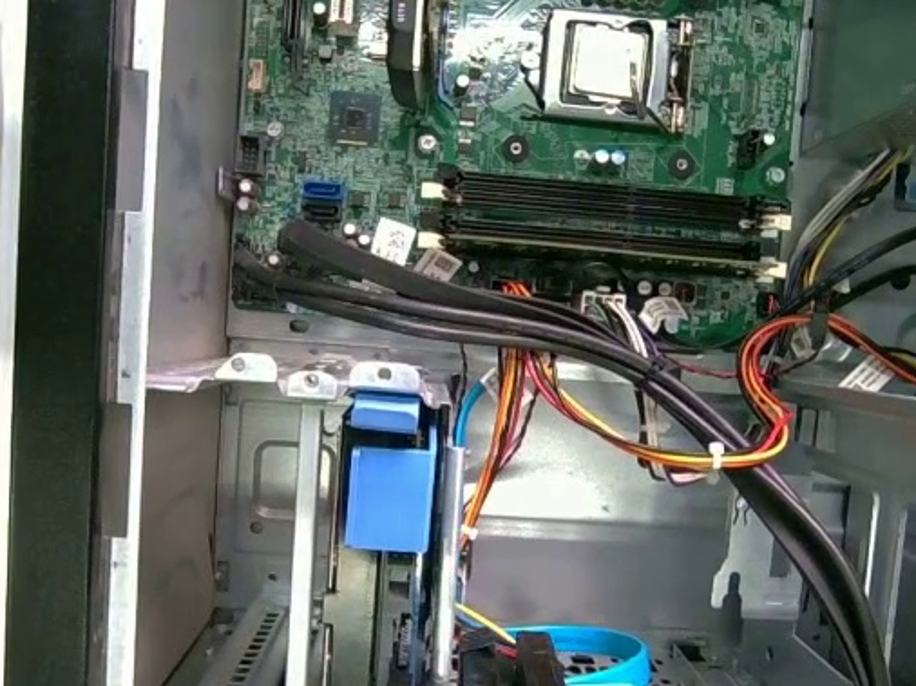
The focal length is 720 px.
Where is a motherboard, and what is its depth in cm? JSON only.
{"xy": [554, 113], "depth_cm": 31.0}
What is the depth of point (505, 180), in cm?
30.9
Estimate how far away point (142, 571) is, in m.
0.234
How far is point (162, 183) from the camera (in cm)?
23.5
